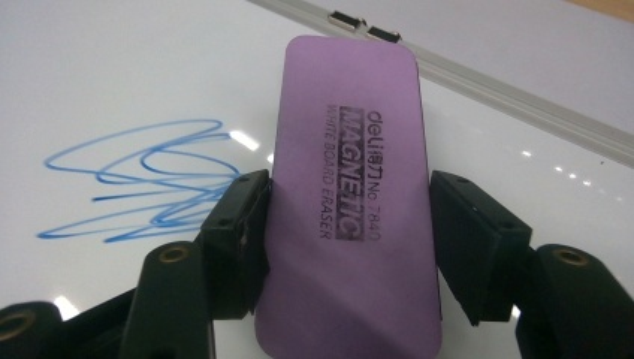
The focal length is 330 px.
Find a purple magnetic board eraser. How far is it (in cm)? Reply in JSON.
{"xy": [349, 305], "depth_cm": 8.3}
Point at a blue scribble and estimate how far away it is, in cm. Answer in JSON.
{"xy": [183, 190], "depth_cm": 14.6}
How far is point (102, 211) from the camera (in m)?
0.142
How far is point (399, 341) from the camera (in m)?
0.080
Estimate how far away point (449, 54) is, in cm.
18.7
